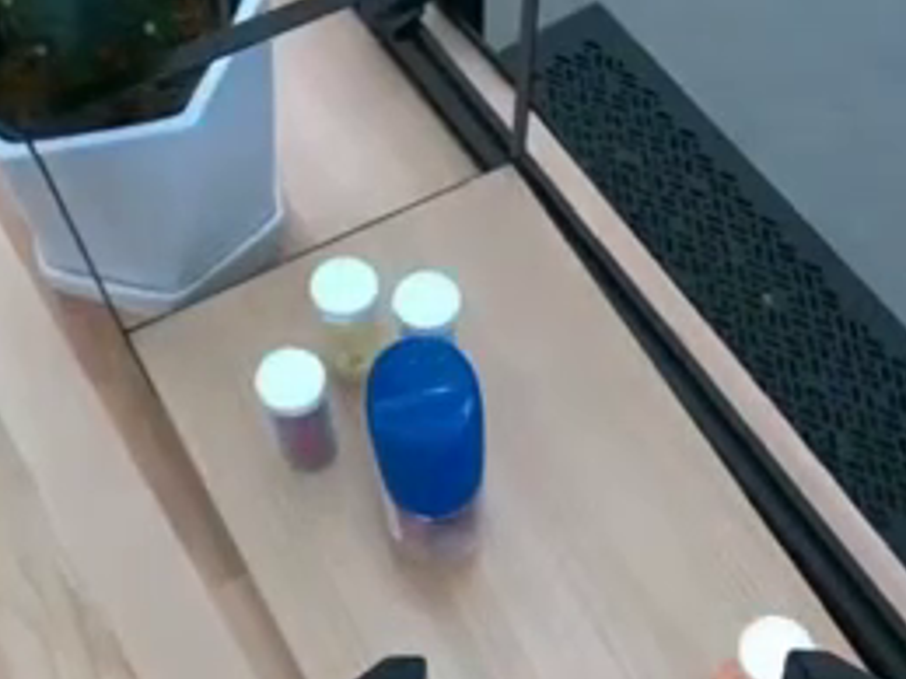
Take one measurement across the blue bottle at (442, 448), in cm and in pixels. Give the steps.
Physical span ≈ 3.7 cm
Opposite edges: (376, 448), (480, 448)
Apparent span = 480 - 376 = 104 px
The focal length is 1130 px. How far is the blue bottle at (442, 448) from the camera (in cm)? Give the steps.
Depth = focal length * physical span / apparent span = 1130 * 3.7 / 104 = 40.2 cm
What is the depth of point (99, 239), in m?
0.499
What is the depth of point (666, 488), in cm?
48.1
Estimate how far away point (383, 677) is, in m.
0.099
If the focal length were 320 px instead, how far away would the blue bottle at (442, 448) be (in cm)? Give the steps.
Depth = focal length * physical span / apparent span = 320 * 3.7 / 104 = 11.4 cm
